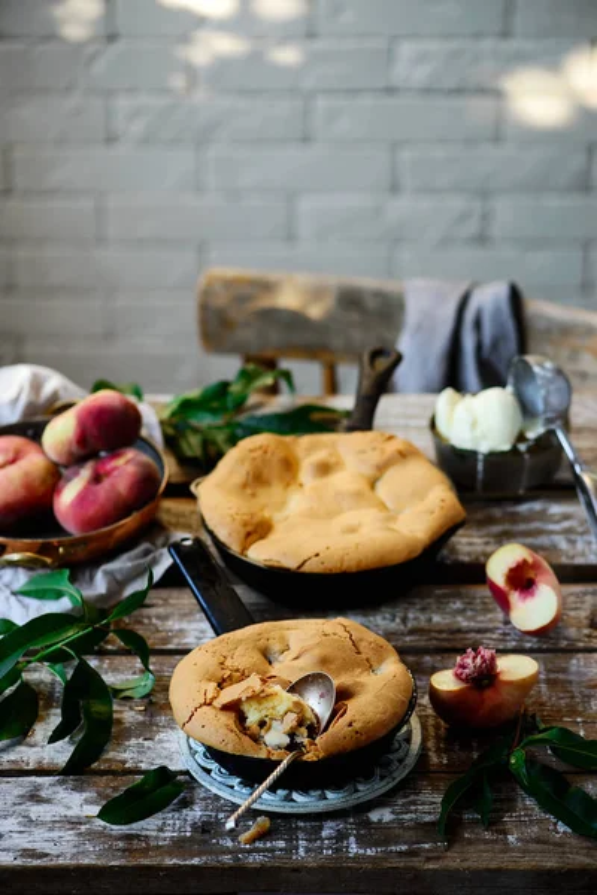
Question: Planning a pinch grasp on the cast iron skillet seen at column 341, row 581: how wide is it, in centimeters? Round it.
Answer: 20 centimeters

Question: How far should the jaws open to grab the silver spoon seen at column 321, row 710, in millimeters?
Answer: 36 millimeters

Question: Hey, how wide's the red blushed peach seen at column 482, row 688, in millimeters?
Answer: 75 millimeters

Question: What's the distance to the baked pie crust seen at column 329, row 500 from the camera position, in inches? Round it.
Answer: 49 inches

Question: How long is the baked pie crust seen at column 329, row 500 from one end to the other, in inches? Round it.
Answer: 9 inches

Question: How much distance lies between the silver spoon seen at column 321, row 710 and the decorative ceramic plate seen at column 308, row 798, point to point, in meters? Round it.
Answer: 0.06 meters

